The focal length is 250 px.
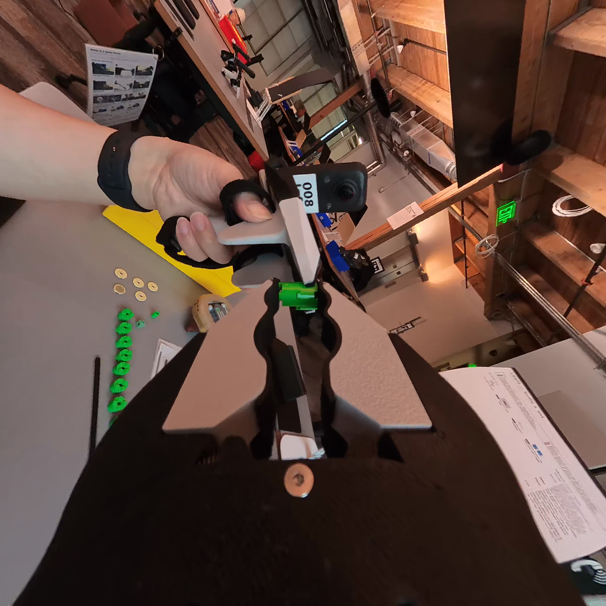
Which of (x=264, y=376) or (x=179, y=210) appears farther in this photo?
(x=179, y=210)

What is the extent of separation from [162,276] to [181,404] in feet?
1.54

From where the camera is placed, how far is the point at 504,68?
231.6 centimetres

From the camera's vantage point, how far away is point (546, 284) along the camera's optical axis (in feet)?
14.75

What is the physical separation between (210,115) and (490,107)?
9.208 ft

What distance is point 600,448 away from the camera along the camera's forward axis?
2822 millimetres

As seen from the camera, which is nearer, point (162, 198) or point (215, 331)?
point (215, 331)

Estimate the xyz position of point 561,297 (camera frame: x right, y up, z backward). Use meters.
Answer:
(4.387, 0.088, -4.318)

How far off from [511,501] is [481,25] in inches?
132.16

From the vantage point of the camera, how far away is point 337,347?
0.09 metres

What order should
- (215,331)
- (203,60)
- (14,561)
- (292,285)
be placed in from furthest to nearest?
(203,60)
(14,561)
(292,285)
(215,331)

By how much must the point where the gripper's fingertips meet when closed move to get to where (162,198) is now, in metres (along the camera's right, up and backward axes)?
(-0.117, 0.075, -0.061)

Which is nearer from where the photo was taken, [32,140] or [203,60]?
[32,140]

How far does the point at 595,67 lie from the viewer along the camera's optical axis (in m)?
2.24

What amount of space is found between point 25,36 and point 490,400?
267.4 centimetres

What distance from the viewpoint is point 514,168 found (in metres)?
3.14

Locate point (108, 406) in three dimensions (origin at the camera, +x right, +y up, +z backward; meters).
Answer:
(-0.228, -0.122, -0.299)

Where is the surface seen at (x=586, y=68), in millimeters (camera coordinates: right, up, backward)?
(2569, 2126, -2300)

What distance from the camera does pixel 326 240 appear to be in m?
2.77

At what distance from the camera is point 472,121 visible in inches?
103.34

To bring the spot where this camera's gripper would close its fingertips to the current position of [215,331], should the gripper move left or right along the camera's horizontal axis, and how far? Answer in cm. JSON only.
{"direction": "left", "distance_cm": 3.1}

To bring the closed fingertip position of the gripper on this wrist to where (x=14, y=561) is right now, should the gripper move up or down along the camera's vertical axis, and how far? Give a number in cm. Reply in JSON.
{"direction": "down", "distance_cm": 21.5}

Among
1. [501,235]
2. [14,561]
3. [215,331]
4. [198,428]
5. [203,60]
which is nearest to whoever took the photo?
[198,428]

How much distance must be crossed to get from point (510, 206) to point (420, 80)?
10.952 ft

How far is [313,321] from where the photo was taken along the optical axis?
343.9 centimetres

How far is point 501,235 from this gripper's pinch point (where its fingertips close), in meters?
5.17
